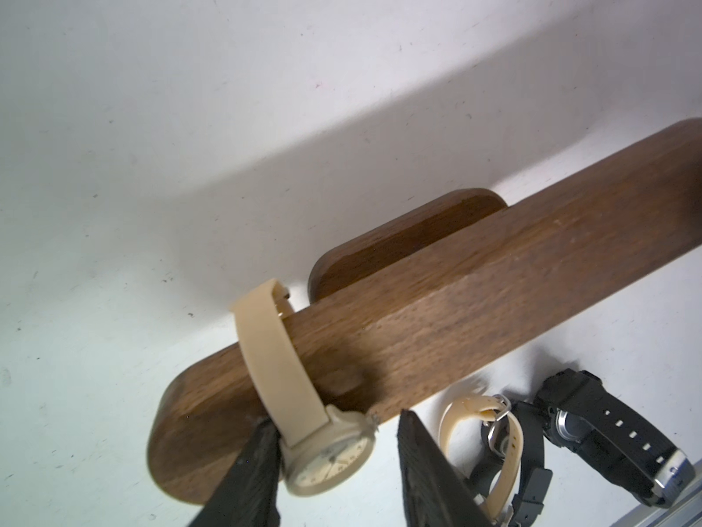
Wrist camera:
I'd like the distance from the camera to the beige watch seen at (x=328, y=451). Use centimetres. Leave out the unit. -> 8.1
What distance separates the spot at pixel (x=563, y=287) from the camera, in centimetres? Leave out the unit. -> 10.4
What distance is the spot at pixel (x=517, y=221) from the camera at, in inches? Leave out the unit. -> 3.9
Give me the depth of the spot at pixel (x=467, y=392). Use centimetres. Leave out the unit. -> 21.6
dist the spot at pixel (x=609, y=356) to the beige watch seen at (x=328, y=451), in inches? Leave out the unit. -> 10.2
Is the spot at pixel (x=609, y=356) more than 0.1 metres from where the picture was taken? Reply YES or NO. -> YES
